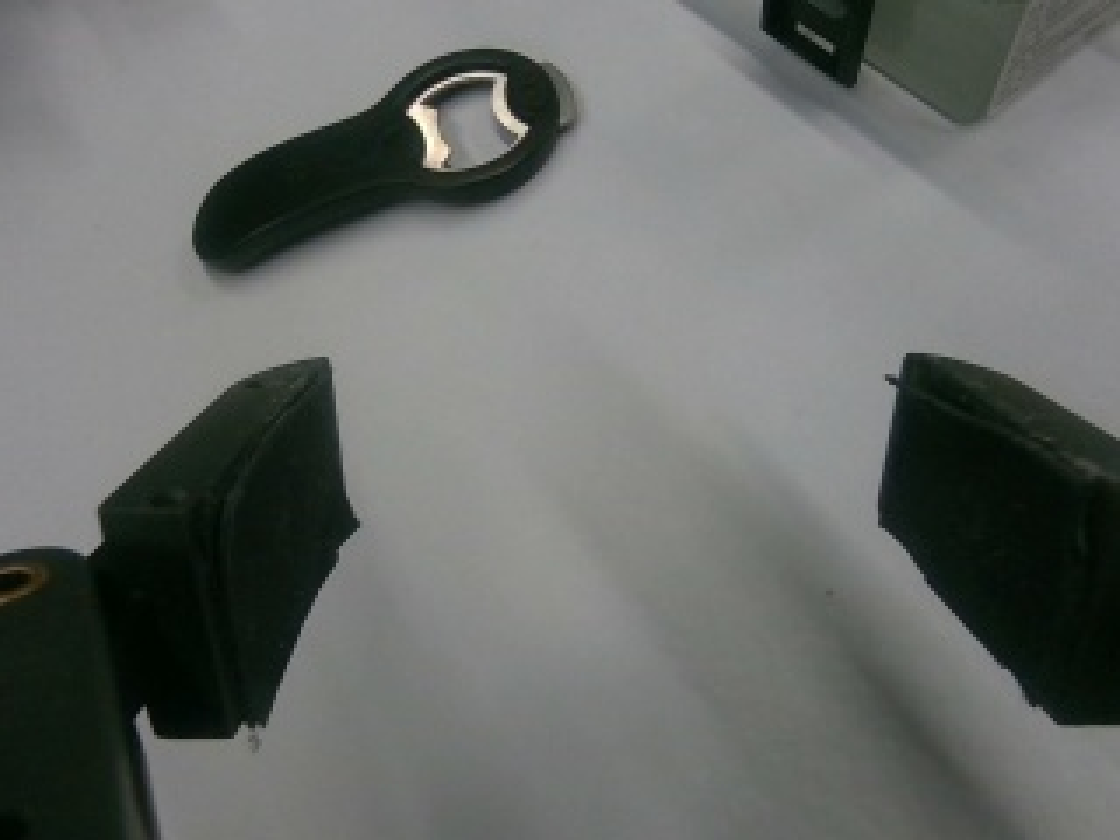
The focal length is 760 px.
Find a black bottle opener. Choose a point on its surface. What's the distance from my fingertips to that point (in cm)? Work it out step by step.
Where the fingertips would meet: pixel (618, 463), depth ≈ 11.2 cm
Black bottle opener: pixel (372, 162), depth ≈ 18.1 cm
Forward = object depth - fingertip depth = 18.1 - 11.2 = 6.9 cm
Right of the fingertips ≈ -5.3 cm
Down from the fingertips ≈ -6.8 cm
Straight-line distance = √(forward² + right² + down²) = √(6.9² + (-5.3)² + (-6.8)²) = 11.0 cm
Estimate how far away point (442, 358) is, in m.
0.164
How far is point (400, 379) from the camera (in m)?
0.165
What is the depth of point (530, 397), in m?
0.155
